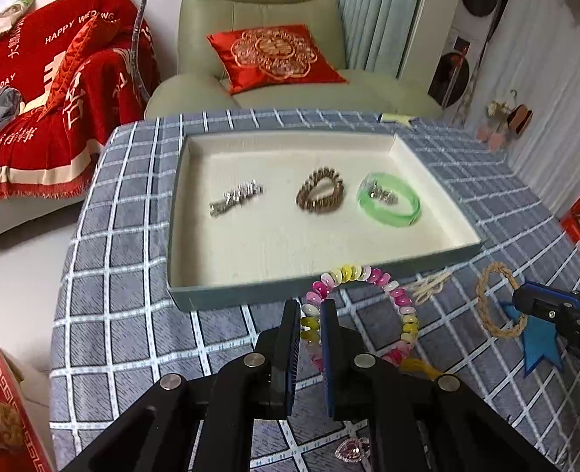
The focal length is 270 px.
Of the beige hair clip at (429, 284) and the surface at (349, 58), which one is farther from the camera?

surface at (349, 58)

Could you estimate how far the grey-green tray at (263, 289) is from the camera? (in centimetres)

18.1

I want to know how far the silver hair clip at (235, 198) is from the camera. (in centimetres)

25.9

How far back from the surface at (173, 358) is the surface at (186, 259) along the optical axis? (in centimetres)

4.8

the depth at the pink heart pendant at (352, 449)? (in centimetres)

13.2

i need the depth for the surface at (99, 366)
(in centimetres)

14.7

